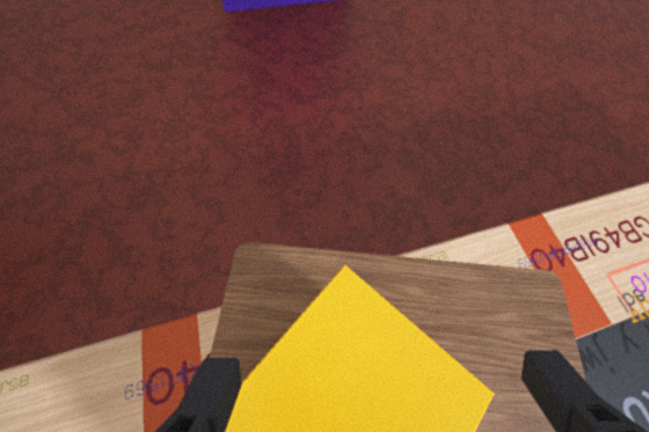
In the tool frame, the up-or-down offset from the tool line to the box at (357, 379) is 5.5 centimetres down.
The approach depth from the fingertips to the box is about 5.4 centimetres.
For alignment with the surface at (8, 401), the direction of travel is left.
Measured sideways from the fingers, the position of the box is 0.4 centimetres left.
The surface at (273, 355) lies roughly 8.7 centimetres from the fingertips.
The left/right gap between the gripper fingers and the surface at (627, 295) measures 23.8 centimetres right.
Ignoring sideways offset, the surface at (8, 401) is ahead of the fingertips along the tool axis by 10.8 centimetres.
As shown by the wrist cam, the gripper reaches the surface at (8, 401) in aim by moving down.
